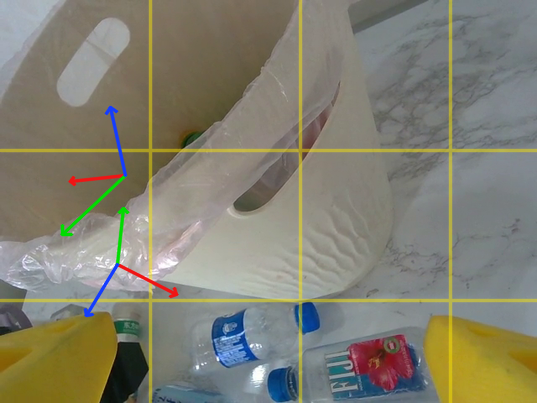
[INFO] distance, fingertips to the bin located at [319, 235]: 13.4 centimeters
